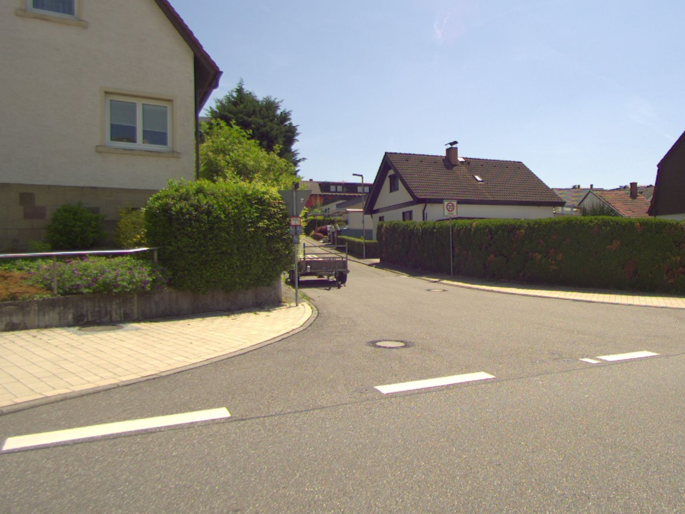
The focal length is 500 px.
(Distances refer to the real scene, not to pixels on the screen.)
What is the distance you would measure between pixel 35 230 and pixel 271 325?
6572 mm

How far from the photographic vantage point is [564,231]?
1640 cm

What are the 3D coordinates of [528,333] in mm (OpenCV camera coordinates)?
(3118, 1235, 8055)

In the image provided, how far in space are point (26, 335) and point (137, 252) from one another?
13.6 ft

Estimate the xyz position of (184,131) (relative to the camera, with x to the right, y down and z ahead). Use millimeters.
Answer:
(-3997, -3104, 13204)

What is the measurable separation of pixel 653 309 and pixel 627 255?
193 inches

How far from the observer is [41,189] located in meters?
12.0

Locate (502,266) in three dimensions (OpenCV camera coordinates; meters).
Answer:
(5.86, 0.31, 17.61)

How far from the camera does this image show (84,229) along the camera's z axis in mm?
11505

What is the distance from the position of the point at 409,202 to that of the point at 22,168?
2514cm

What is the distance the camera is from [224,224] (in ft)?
35.3

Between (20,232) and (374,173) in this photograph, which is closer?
(20,232)

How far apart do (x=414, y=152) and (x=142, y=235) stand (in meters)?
29.0

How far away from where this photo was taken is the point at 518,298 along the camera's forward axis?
13.2 metres

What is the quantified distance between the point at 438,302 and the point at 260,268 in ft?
14.3

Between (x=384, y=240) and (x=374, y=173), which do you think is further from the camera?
(x=374, y=173)

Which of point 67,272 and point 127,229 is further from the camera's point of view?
point 127,229

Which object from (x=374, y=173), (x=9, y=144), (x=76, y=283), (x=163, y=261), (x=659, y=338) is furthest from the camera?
(x=374, y=173)

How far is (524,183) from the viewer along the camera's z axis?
1446 inches

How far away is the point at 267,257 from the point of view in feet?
39.2

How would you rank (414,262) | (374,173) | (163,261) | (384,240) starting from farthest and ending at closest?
1. (374,173)
2. (384,240)
3. (414,262)
4. (163,261)

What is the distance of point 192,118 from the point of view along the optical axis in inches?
532

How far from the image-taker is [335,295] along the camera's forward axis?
1374 centimetres
